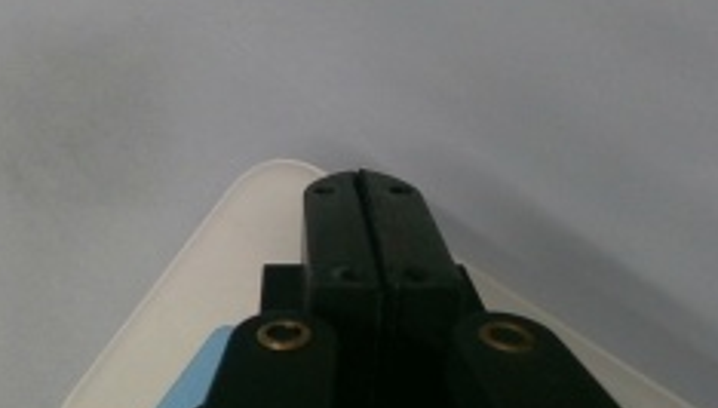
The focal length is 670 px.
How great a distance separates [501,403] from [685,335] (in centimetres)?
8.3

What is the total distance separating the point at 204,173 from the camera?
0.151m

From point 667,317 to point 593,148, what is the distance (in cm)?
3.6

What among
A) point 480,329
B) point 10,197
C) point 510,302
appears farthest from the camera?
point 10,197

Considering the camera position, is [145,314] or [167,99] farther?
[167,99]

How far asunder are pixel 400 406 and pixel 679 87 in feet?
0.335

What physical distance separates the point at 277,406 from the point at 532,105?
0.345ft

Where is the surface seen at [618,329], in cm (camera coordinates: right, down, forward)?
(4.9, 2.4, 13.3)

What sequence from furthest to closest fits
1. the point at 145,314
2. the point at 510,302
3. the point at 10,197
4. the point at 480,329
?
the point at 10,197
the point at 510,302
the point at 145,314
the point at 480,329

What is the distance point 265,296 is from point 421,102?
0.249 ft

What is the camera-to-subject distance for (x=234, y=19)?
16.3cm

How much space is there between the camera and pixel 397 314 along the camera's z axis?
0.077 m

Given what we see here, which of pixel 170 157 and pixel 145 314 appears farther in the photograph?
pixel 170 157

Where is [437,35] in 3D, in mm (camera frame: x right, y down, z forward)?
(18, -39, 155)

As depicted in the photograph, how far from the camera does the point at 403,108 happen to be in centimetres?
15.1

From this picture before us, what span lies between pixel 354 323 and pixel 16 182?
11.8 centimetres

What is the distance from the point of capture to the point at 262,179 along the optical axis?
119 mm

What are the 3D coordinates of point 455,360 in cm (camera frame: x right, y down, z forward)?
(1.0, 1.6, 7.2)

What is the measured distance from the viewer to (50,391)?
0.140 m

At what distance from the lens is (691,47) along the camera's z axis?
0.485 ft

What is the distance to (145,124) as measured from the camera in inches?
6.20

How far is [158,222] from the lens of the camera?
149mm

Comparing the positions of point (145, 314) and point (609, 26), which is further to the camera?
point (609, 26)
